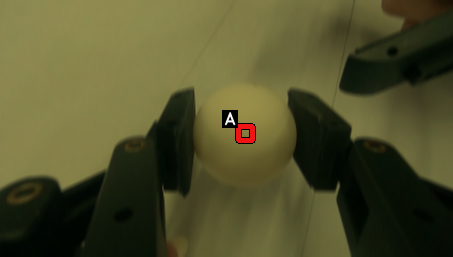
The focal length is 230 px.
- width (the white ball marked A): 3.5 cm.
